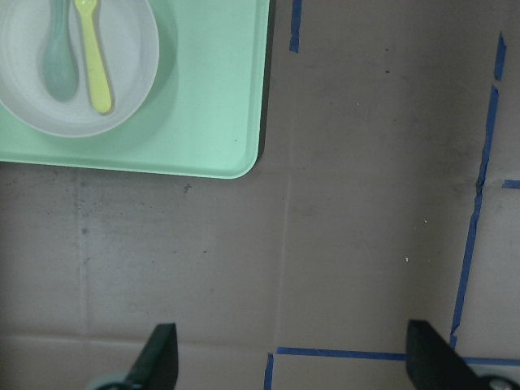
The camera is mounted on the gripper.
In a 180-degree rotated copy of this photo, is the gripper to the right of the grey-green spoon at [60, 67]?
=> No.
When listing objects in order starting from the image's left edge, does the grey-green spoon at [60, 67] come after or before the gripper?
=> Before.
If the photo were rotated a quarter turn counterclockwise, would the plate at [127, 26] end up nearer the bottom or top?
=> Bottom.
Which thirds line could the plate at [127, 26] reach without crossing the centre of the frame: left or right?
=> Left.
